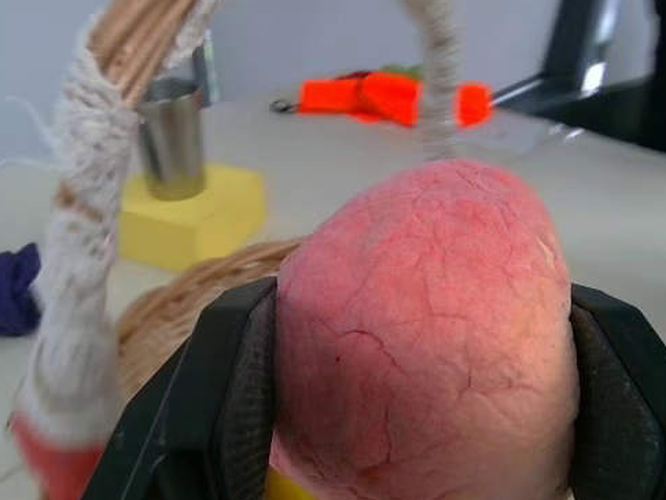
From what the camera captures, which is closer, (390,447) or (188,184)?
(390,447)

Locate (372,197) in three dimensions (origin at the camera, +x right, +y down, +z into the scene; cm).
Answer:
(0.7, -0.9, 9.1)

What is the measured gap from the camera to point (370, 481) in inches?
2.98

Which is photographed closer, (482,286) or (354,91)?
(482,286)

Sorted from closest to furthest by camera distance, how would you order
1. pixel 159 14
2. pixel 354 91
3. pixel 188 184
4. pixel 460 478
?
pixel 460 478 < pixel 159 14 < pixel 188 184 < pixel 354 91

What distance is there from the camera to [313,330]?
8.1 centimetres

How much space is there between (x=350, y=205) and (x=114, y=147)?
0.195ft

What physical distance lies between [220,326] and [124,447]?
0.02m

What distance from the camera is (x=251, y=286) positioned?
9.5 cm

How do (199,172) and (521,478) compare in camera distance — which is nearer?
(521,478)

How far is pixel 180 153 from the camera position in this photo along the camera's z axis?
1.434 ft

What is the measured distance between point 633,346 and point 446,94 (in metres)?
0.18

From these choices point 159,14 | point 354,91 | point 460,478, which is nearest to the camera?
point 460,478

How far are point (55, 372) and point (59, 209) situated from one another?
4.1cm

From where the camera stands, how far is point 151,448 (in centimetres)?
6.2

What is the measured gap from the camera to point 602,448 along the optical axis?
68 mm

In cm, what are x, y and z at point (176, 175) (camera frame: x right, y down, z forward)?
(-12.6, -6.1, 44.5)

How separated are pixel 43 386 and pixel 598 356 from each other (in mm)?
129

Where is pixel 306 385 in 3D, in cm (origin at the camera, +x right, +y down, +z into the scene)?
(-0.4, 2.0, 8.1)

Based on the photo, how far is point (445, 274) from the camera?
2.97 inches

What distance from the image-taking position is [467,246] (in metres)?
0.08

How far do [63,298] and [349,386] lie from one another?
3.25 inches

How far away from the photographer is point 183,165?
44.3cm
